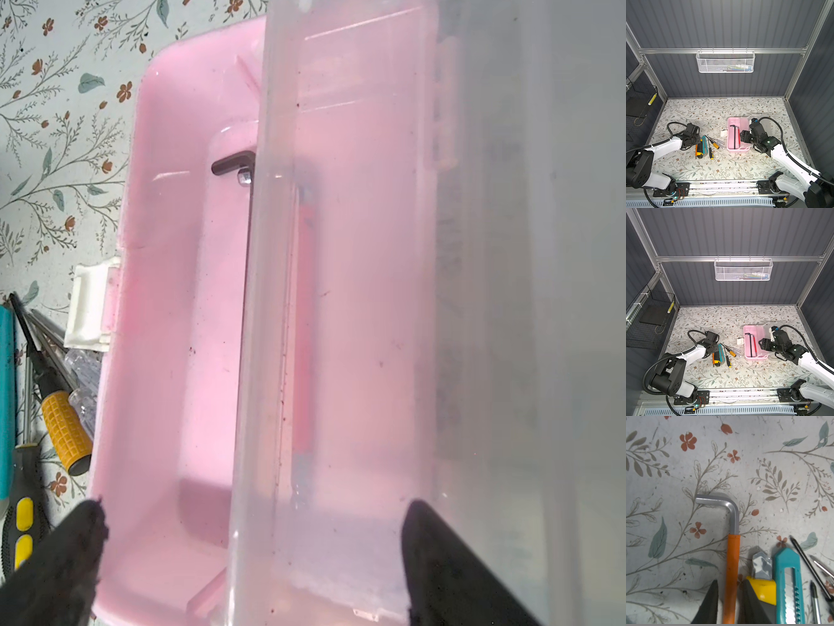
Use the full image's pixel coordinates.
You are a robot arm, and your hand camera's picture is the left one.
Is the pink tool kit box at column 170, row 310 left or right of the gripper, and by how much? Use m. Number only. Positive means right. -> -0.047
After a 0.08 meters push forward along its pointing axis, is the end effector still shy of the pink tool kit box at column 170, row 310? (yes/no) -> Yes.
